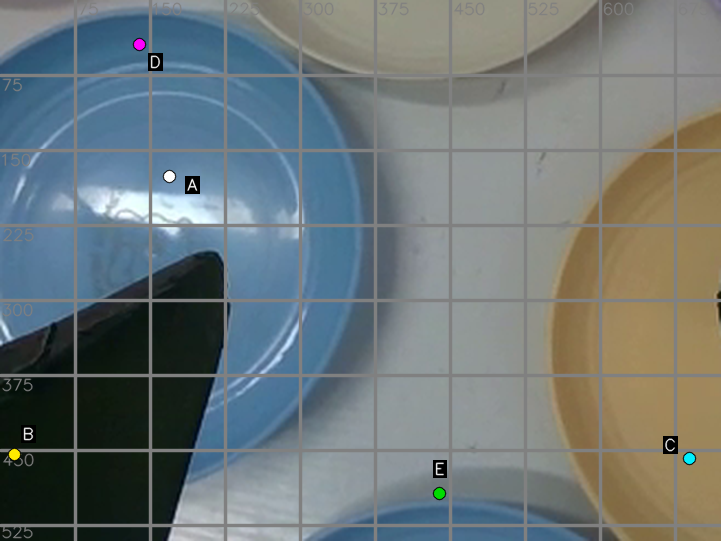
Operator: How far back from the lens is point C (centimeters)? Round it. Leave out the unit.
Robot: 33
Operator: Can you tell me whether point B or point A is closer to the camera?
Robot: point B
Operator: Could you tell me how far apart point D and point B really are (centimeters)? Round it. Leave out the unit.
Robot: 32
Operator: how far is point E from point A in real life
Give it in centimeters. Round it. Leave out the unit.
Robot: 18
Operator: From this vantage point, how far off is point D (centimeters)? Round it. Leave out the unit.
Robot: 39
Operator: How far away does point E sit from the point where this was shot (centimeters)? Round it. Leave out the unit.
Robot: 36
